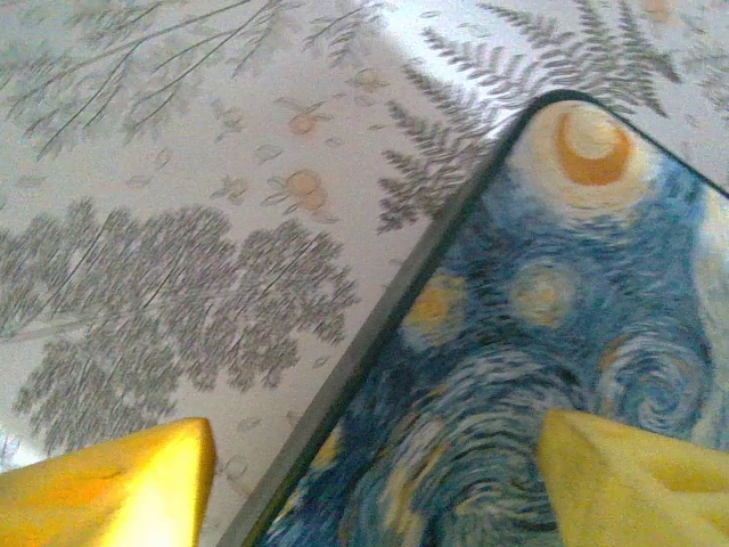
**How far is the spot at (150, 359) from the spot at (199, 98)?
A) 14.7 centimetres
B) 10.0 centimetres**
B)

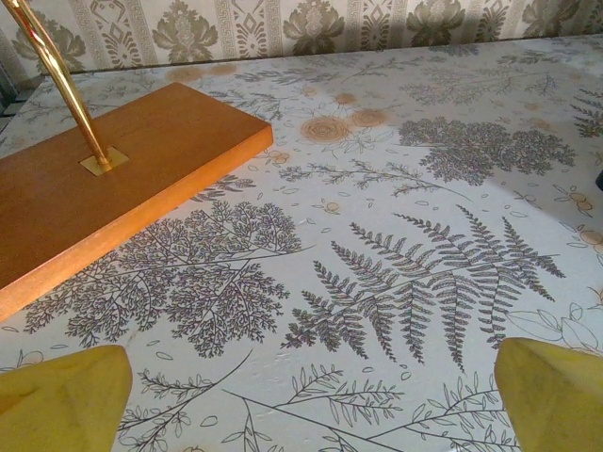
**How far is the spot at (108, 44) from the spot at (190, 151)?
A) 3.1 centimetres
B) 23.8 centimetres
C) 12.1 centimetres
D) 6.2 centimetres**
B)

